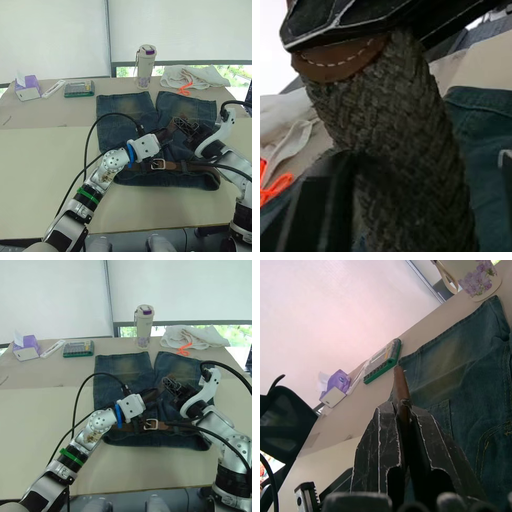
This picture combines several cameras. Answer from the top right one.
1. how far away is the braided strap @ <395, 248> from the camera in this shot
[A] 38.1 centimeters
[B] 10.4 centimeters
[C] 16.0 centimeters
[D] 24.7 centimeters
B
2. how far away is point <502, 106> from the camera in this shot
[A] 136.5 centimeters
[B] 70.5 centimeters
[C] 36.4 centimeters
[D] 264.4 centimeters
C
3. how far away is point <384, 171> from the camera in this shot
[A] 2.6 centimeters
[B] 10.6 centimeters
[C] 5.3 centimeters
B
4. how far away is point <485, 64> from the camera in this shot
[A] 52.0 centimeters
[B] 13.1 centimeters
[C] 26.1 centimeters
A
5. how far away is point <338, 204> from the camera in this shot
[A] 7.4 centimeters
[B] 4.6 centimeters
A
